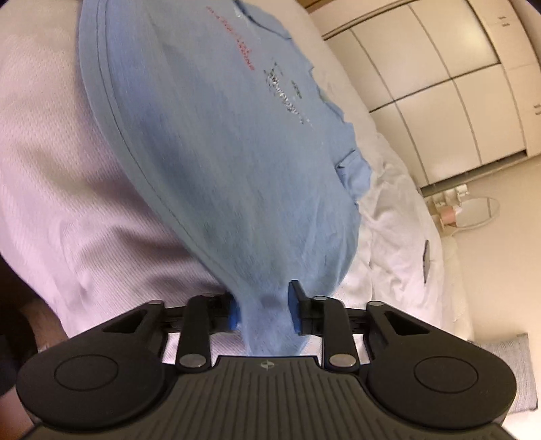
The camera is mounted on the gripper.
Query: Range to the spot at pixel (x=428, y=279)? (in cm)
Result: 63.4 cm
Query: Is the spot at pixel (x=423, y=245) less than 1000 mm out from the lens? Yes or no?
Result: yes
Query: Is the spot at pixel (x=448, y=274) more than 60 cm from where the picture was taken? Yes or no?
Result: yes
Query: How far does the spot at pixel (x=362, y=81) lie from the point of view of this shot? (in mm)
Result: 1666 mm
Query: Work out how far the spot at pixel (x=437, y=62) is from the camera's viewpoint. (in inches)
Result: 51.4 in
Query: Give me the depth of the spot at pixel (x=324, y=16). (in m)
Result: 1.501 m
